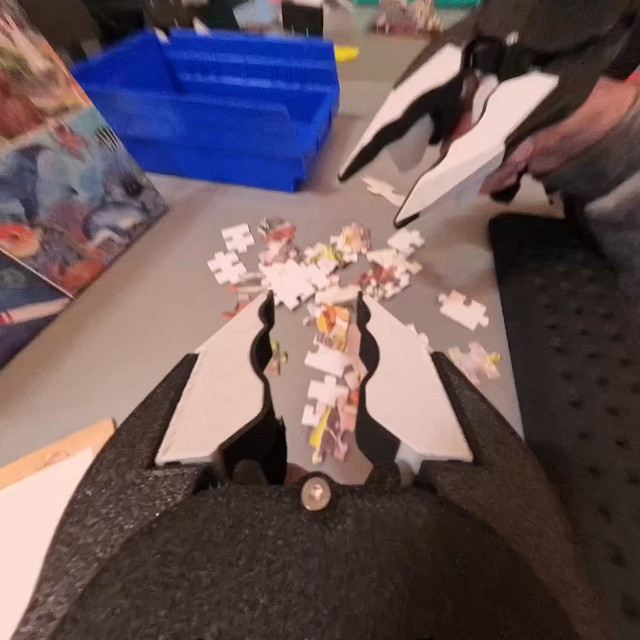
Relative to the camera, the spot at pixel (485, 380) is deeper than the spot at pixel (542, 537) by 17.1cm.
The straight-line distance between the spot at pixel (542, 537) and the spot at pixel (588, 425) is 19.9cm.
Along the camera's viewing axis, the spot at pixel (588, 425) is 18.4cm out.
